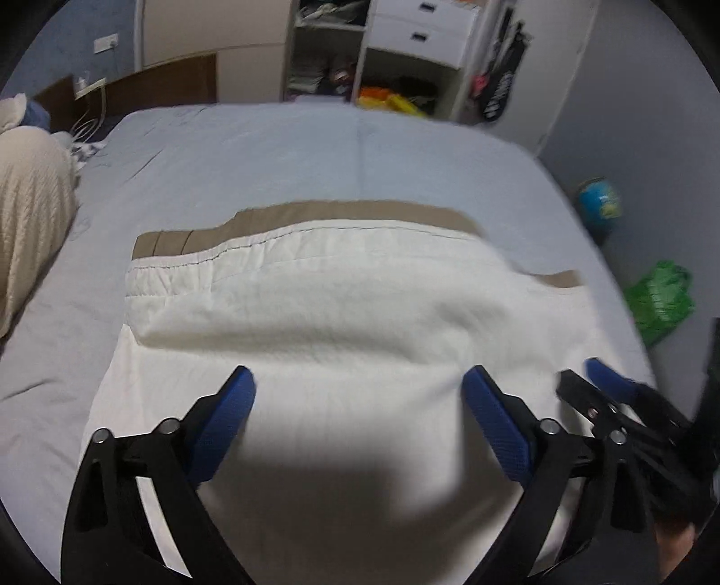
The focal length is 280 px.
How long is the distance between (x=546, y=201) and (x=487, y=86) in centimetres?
128.7

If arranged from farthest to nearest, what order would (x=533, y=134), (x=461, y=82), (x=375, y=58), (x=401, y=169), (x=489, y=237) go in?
(x=533, y=134), (x=375, y=58), (x=461, y=82), (x=401, y=169), (x=489, y=237)

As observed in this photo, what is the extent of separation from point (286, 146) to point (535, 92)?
6.446 ft

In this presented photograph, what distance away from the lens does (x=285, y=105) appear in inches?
27.12

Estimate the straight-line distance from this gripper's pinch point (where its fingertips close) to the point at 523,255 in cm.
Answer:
42.8

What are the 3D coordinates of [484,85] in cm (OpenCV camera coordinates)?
(79.5, -133.9, 125.0)

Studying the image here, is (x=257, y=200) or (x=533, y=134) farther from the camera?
(x=533, y=134)

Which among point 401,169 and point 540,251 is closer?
point 540,251

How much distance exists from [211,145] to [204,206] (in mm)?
254

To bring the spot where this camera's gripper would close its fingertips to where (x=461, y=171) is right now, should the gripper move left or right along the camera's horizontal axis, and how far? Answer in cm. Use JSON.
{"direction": "right", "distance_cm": 23.7}

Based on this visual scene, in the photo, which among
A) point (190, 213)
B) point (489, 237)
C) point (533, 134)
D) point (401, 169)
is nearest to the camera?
point (190, 213)

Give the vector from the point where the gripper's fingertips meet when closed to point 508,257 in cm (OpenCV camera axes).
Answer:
(25.1, -9.9, 28.5)

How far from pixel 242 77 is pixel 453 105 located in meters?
1.083

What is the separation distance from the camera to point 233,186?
0.420m

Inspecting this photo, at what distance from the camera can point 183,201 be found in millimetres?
385

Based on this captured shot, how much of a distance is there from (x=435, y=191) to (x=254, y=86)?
1184 millimetres

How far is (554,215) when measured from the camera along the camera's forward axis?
55.3 cm

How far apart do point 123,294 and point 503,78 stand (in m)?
2.003

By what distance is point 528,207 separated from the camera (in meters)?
0.542

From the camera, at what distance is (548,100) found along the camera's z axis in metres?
1.327

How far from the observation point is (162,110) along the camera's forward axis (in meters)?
0.630

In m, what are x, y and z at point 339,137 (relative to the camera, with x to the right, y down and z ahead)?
(-0.049, -0.376, 0.583)

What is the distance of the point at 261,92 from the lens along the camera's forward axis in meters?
1.040

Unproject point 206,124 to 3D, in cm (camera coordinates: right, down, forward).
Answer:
(-42.5, -47.2, 57.2)

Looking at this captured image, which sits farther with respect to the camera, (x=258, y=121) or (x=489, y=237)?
(x=258, y=121)

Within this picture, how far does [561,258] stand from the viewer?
45.3cm
